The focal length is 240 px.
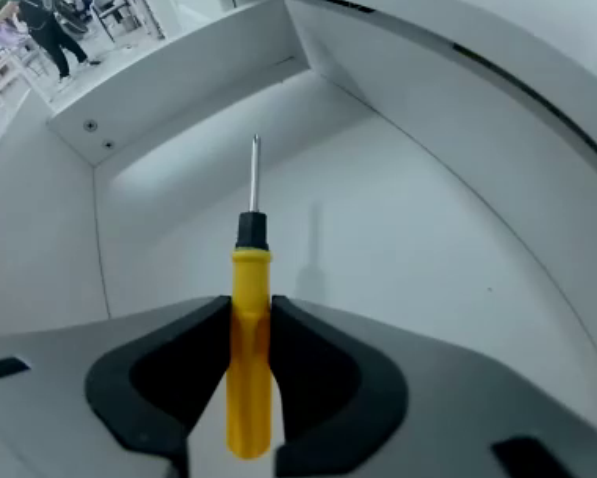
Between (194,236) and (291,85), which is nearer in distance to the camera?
(194,236)

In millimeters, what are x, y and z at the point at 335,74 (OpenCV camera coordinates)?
(45, -168, 210)

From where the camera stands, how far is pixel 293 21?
0.194 meters

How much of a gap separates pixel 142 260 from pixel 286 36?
0.967 feet

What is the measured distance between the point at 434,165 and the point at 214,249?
0.608 feet

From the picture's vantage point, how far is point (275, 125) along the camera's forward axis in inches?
8.23

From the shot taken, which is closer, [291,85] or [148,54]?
[148,54]

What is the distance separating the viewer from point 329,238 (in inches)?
6.58

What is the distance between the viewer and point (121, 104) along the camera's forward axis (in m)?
0.178

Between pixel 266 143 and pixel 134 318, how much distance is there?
176mm

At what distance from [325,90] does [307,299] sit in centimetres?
20.6

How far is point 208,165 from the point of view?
7.85 inches

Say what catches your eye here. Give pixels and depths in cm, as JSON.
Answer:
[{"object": "screwdriver", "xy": [250, 400], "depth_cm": 10.9}, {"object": "drawer", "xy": [203, 91], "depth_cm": 22.5}]

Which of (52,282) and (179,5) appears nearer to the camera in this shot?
(52,282)

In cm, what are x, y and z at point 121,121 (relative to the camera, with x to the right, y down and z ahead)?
(-19.5, -12.3, 19.3)

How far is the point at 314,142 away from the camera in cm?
19.7

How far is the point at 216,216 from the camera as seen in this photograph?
0.594 feet

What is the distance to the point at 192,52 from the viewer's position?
0.178 meters
